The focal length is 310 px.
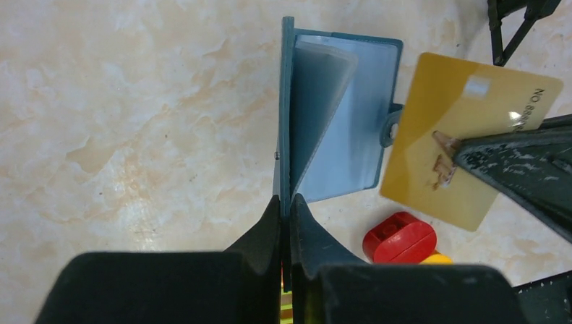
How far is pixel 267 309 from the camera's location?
5.5 cm

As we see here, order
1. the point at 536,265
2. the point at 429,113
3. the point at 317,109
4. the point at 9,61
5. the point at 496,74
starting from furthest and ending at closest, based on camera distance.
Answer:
1. the point at 536,265
2. the point at 9,61
3. the point at 429,113
4. the point at 496,74
5. the point at 317,109

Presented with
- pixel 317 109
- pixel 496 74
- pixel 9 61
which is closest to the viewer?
pixel 317 109

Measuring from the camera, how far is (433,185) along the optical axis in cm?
16.1

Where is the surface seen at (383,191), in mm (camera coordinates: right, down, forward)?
(56, 17, 179)

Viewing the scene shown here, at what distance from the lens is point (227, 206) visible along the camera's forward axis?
11.65 inches

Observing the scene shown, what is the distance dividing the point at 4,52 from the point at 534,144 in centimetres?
37.5

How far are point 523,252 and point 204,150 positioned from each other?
349 mm

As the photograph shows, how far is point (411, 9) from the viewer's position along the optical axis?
288 mm

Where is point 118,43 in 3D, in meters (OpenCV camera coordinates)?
(-0.146, -0.103, 0.270)

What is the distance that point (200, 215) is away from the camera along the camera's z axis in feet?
0.97

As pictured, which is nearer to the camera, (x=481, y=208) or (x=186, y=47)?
(x=481, y=208)

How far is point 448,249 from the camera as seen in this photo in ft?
1.06

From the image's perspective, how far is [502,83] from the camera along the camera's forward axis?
0.12m

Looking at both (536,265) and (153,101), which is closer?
(153,101)

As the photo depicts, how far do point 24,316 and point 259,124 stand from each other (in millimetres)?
283

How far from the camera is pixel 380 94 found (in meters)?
0.19

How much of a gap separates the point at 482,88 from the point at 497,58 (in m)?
0.18

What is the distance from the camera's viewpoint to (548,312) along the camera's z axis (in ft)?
1.11

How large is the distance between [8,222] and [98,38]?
18.4 cm

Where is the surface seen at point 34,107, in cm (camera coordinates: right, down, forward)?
(-21.9, -4.8, 27.1)

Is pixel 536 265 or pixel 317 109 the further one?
pixel 536 265

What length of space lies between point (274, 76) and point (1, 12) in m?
0.23
